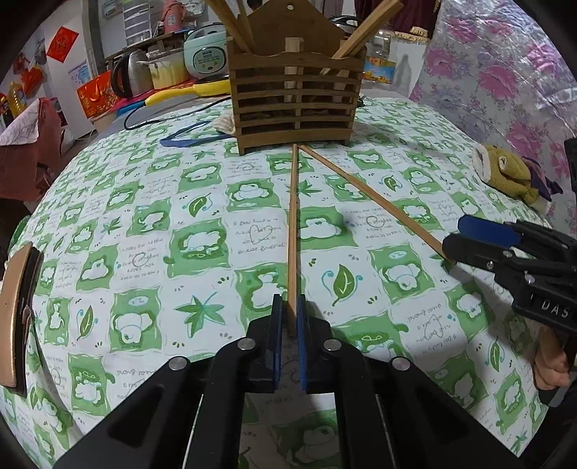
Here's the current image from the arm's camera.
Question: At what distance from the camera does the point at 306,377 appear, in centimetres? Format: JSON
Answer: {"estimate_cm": 6.5}

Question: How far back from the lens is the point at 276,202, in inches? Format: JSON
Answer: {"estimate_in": 7.2}

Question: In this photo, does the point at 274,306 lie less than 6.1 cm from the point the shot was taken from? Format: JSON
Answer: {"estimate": false}

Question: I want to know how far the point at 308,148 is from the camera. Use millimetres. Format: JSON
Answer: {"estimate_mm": 237}

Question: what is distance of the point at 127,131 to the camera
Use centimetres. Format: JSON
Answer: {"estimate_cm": 33.4}

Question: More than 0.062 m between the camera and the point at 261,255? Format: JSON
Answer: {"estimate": true}

